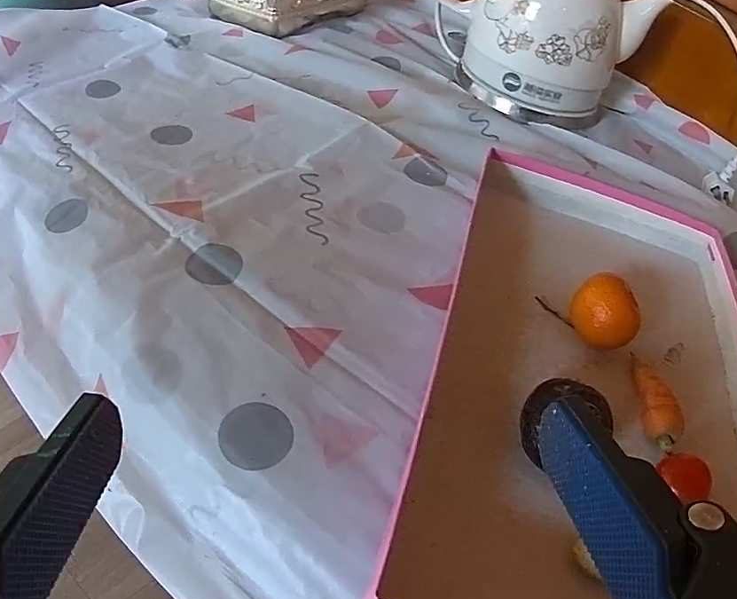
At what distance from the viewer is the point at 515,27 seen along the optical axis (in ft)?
1.389

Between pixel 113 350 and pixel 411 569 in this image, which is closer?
pixel 411 569

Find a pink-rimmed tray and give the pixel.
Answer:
(437,393)

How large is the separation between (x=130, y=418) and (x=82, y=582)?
559mm

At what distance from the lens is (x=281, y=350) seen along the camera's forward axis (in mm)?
249

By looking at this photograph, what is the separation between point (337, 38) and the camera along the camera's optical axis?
0.533m

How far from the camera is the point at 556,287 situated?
31.1 centimetres

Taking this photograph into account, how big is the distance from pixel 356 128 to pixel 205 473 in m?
0.277

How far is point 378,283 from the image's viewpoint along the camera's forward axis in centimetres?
29.3

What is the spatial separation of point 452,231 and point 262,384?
16.5 cm

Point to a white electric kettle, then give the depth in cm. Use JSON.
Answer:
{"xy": [543, 38], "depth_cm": 41.6}

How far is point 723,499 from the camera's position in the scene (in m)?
0.222

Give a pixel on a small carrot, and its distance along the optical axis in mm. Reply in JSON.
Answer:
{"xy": [658, 404], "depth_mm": 239}

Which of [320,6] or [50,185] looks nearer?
[50,185]

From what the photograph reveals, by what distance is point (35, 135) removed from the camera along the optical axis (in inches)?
13.16

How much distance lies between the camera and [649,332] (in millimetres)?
298

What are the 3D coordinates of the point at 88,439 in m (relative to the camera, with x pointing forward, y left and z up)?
(0.092, 0.053, -0.028)

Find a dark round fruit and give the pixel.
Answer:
[565, 398]

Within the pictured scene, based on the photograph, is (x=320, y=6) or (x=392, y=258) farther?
(x=320, y=6)

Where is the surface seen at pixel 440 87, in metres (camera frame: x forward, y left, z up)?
(0.480, -0.069, 0.196)

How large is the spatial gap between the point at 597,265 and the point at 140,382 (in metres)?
0.277

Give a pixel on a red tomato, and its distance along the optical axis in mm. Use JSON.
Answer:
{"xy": [686, 477], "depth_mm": 205}
